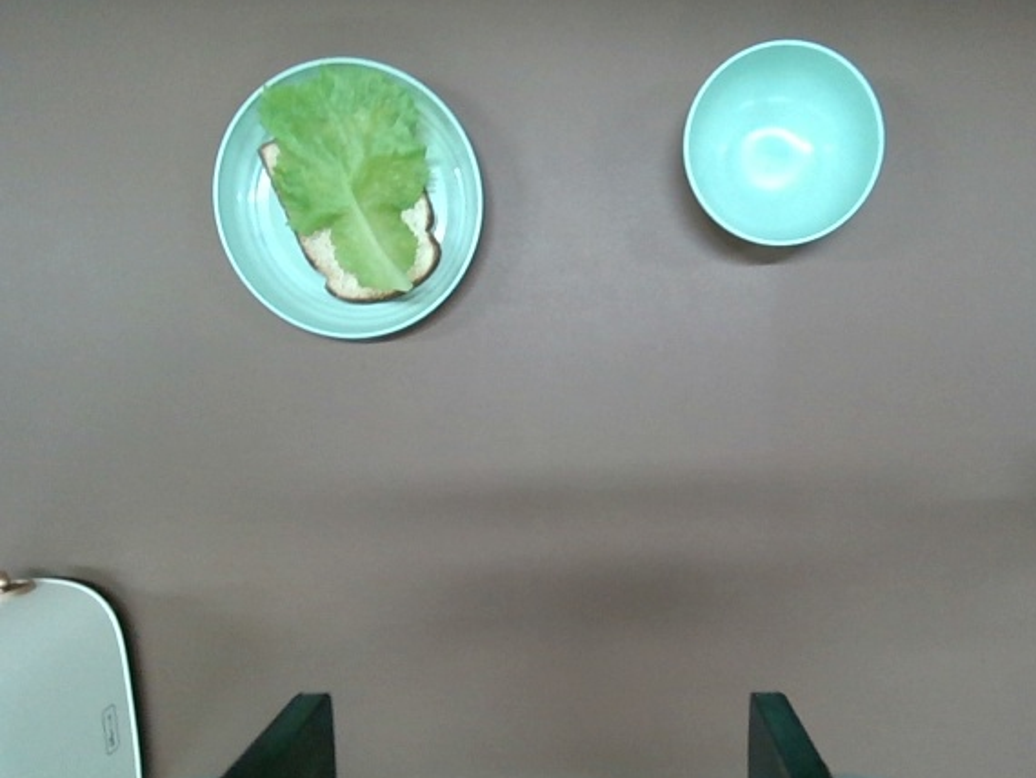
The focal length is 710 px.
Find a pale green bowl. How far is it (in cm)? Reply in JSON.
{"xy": [786, 124], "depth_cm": 51.3}
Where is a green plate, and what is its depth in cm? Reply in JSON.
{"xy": [260, 244], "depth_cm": 53.4}
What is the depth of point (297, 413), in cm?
56.6
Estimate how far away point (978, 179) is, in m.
0.530
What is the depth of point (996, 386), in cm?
55.3
